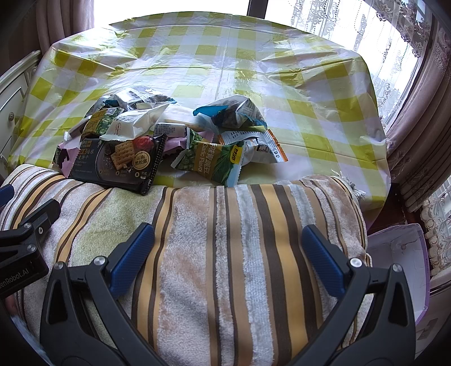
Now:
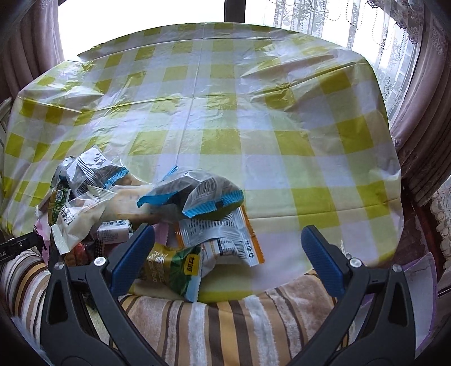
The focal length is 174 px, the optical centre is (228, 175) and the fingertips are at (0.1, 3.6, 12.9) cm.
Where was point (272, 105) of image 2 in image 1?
[285, 83]
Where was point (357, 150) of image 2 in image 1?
[350, 120]
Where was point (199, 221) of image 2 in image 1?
[239, 131]
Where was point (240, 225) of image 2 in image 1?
[267, 139]
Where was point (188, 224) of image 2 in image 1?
[229, 133]
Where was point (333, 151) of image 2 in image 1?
[331, 119]
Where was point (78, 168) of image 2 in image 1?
[131, 93]
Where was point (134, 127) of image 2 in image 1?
[172, 81]
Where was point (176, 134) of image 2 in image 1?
[211, 89]
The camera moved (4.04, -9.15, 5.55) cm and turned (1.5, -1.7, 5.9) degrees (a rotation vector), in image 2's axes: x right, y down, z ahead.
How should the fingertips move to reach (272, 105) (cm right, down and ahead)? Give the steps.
In image 1: (285, 83)
Lens distortion: too large to triangulate
Depth by eye ≈ 30.0 cm
Right of the camera ≈ 8.2 cm
Down from the camera ≈ -13.0 cm
From the fingertips = (right, down, depth) − fingertips = (8.2, -13.0, 30.0) − (0.1, 3.6, 12.9) = (8.1, -16.6, 17.1) cm
Would the fingertips close on that exact spot? no
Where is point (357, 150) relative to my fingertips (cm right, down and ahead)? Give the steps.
In image 1: (350, 120)
Lens distortion: too large to triangulate
Depth by eye ≈ 22.2 cm
Right of the camera ≈ 21.0 cm
Down from the camera ≈ -4.1 cm
From the fingertips = (right, down, depth) − fingertips = (21.0, -4.1, 22.2) − (0.1, 3.6, 12.9) = (20.9, -7.7, 9.3) cm
Would the fingertips close on that exact spot? no
